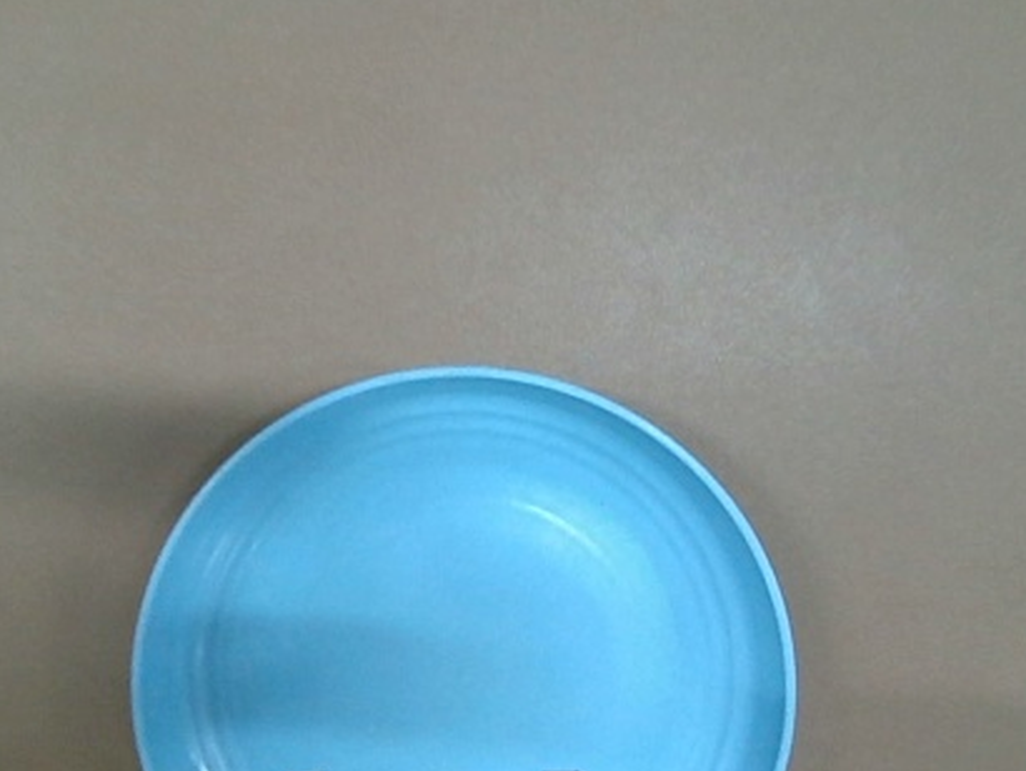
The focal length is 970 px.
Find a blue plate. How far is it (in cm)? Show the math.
Location: (456, 584)
Edges: (143, 606), (792, 648)
Span in pixels = √((792 - 143)² + (648 - 606)²) = 650 px
Real span ≈ 19.1 cm
Depth = focal length × real span / span in pixels = 970 × 19.1 / 650 = 28.5 cm
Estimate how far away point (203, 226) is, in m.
0.30
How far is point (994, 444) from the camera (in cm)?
30.2
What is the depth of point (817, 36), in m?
0.29
